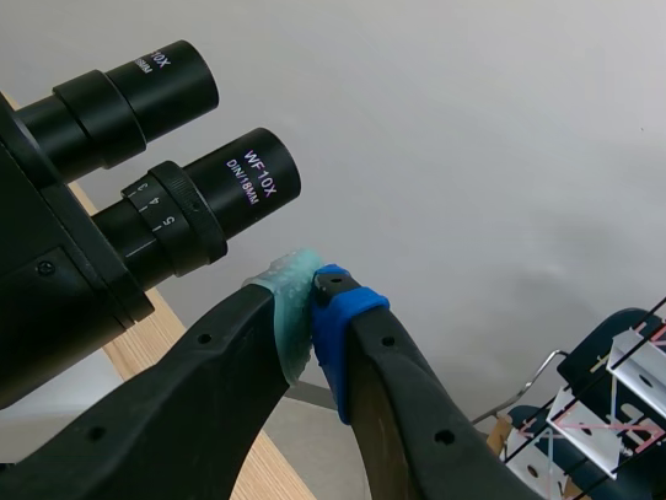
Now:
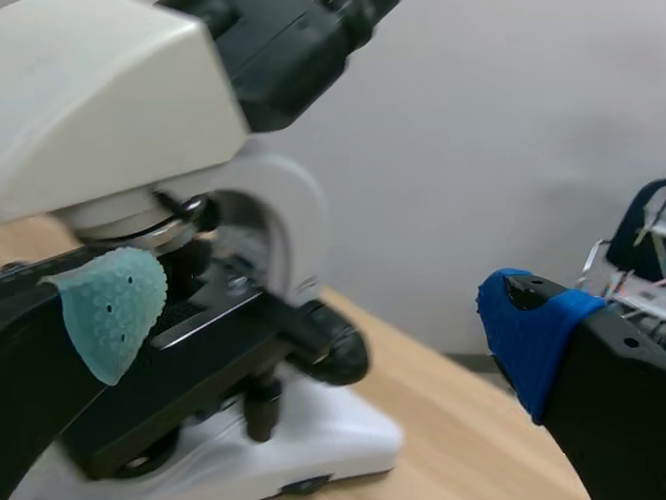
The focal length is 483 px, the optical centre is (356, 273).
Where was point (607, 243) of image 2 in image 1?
[564, 355]
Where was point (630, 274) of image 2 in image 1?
[577, 399]
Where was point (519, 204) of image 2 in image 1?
[491, 283]
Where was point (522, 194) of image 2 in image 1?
[497, 275]
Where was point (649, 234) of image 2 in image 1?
[609, 371]
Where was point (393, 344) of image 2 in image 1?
[267, 474]
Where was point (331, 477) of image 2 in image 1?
out of view
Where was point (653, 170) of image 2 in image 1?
[635, 292]
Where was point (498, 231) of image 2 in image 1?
[462, 302]
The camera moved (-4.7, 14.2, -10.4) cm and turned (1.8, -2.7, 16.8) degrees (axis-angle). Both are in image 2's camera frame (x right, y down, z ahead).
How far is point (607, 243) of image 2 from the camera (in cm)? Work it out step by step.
In image 1: (564, 355)
Lens distortion: small
With the camera's turn undone = (564, 355) rotated by (-1.8, 2.7, -16.8) degrees = (610, 304)
Disparity in y = 304 - 243 = 61 px
Pixels from centre = 304 - 273 = 31 px
Depth = (focal length × move down - pixels from centre × move ahead) / disparity = (483 × 14.2 - 31 × (-10.4)) / 61 = (6858.6 - (-322.4)) / 61 = 7181 / 61 = 117.7 cm
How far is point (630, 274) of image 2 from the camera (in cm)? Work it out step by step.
In image 1: (577, 399)
Lens distortion: small
With the camera's turn undone = (577, 399) rotated by (-1.8, 2.7, -16.8) degrees = (637, 343)
Disparity in y = 343 - 274 = 69 px
Pixels from centre = 343 - 273 = 70 px
Depth = (focal length × move down - pixels from centre × move ahead) / disparity = (483 × 14.2 - 70 × (-10.4)) / 69 = (6858.6 - (-728)) / 69 = 7586.6 / 69 = 110.0 cm
